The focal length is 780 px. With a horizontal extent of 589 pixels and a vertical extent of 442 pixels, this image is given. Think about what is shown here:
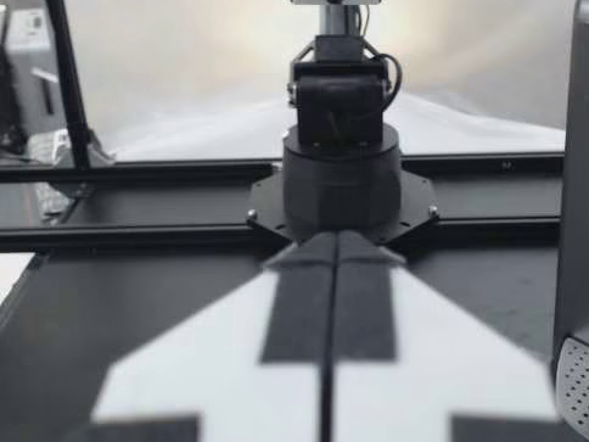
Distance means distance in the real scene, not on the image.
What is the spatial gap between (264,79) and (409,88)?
0.716 feet

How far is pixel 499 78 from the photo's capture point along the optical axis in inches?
41.68

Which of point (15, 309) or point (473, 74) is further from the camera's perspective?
point (473, 74)

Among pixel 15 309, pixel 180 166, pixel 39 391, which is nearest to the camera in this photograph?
pixel 39 391

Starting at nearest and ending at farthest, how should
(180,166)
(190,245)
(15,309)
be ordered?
(15,309) → (190,245) → (180,166)

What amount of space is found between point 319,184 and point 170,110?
14.66 inches

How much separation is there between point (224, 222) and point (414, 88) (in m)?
0.406

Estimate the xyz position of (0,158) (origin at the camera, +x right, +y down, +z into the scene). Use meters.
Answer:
(-0.383, -0.081, 1.033)

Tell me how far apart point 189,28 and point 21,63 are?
1270 millimetres

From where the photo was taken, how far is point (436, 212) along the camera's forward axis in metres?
0.784

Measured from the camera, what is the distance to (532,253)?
0.757 metres

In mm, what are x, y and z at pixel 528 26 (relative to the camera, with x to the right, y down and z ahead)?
(306, -255, 1016)

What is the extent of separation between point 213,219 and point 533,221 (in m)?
0.344

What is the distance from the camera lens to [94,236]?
826 millimetres

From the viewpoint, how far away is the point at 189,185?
957 mm

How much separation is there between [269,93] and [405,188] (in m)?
0.296

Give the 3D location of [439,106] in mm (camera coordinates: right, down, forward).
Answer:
(207, -163, 1106)

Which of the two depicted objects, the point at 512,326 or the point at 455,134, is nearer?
the point at 512,326

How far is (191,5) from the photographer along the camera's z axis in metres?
0.995

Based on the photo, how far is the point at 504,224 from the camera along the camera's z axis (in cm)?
77.8

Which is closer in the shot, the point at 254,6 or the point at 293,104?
the point at 293,104

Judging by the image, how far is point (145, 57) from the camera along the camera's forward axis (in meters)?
1.013

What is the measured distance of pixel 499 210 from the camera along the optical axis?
821mm
